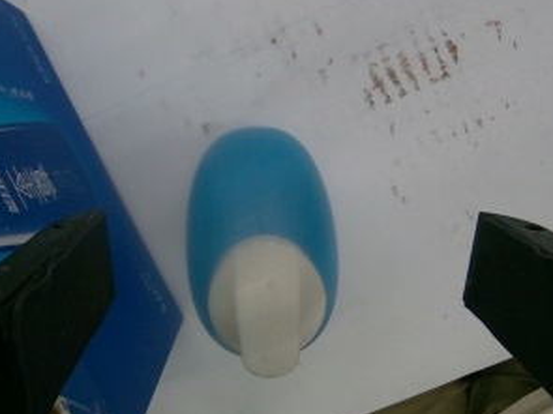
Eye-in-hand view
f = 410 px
**Question:** Depth check: which is nearer the camera, pixel column 308, row 32 or the carton near column 10, row 163?
**Answer:** That's the carton near column 10, row 163.

**Question:** Distance of the bottle near column 263, row 248 from the lens?
**Answer:** Roughly 4.5 in from the viewpoint.

**Question:** Find the real distance, not the image one, between the bottle near column 263, row 248 and pixel column 362, row 135.
**Answer:** Just about 8.1 in.

**Question:** Figure out whether pixel column 74, row 186 or pixel column 362, row 135 is nearer the camera.
**Answer:** Closer: pixel column 74, row 186

**Question:** Let me check the distance from the carton near column 10, row 163 to pixel column 398, row 287.
**Answer:** The distance is about 10.6 in.

**Question:** the depth at pixel column 398, row 287?
**Answer:** Pixel column 398, row 287 sits about 12.6 in away.

**Question:** Range to pixel column 518, row 29?
**Answer:** Maybe 11.6 in.

